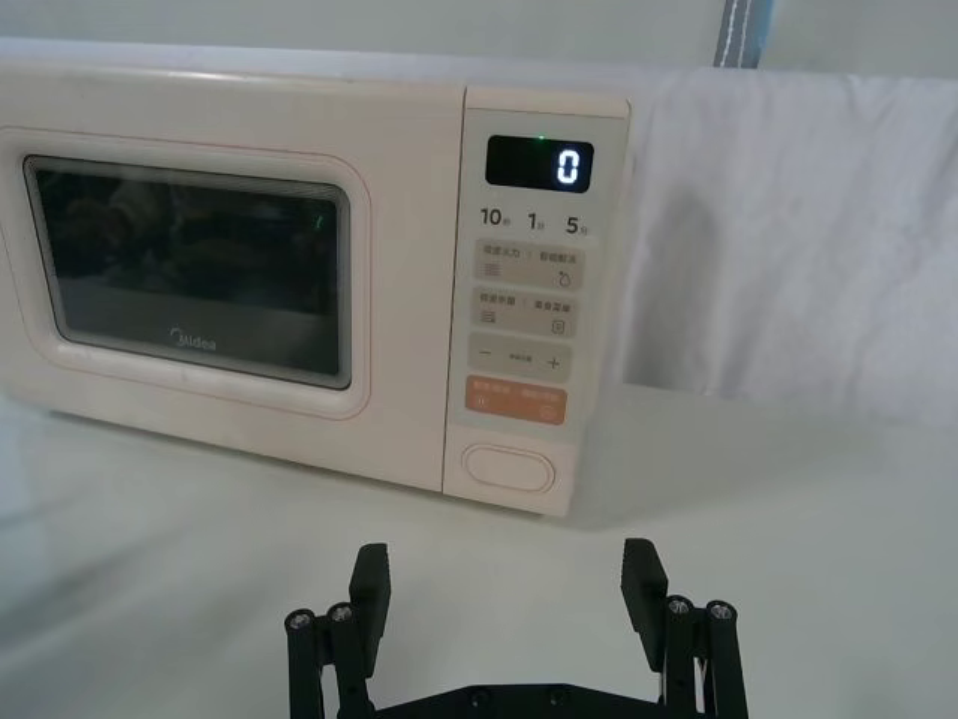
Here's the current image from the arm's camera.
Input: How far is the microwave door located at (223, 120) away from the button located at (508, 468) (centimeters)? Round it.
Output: Straight line: 26 centimeters.
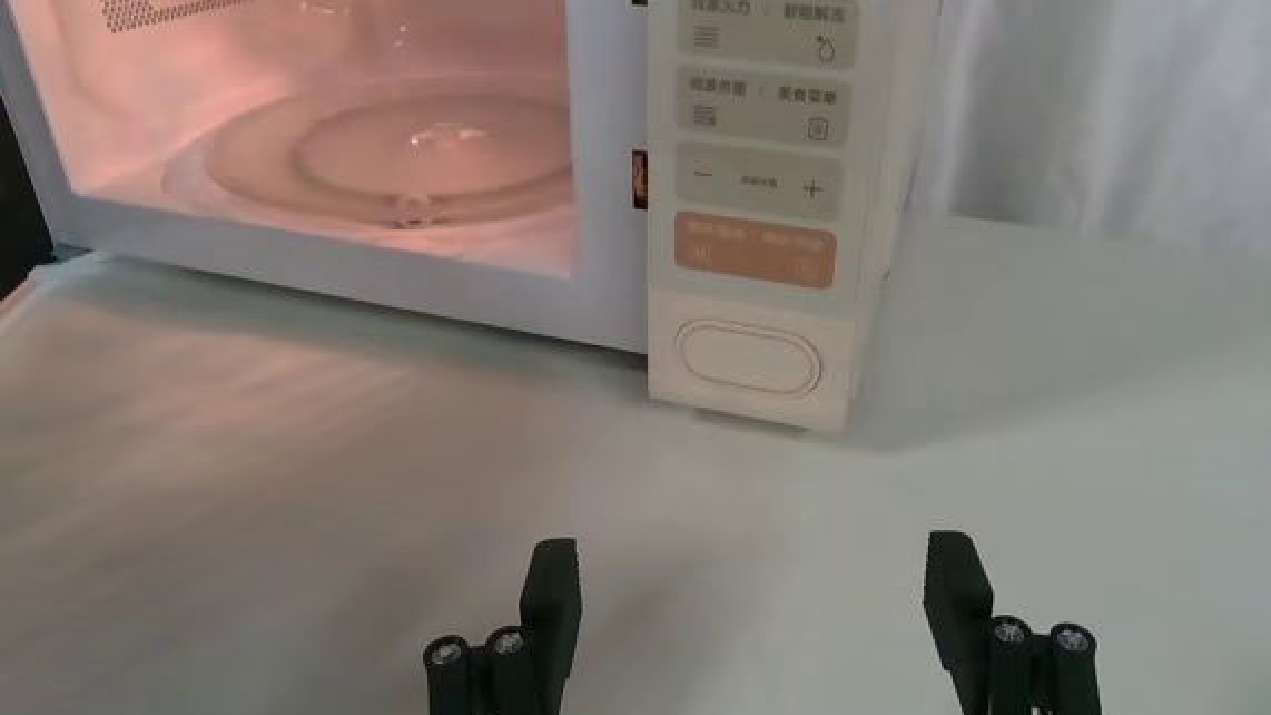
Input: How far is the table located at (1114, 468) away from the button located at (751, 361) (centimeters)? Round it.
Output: Straight line: 15 centimeters.
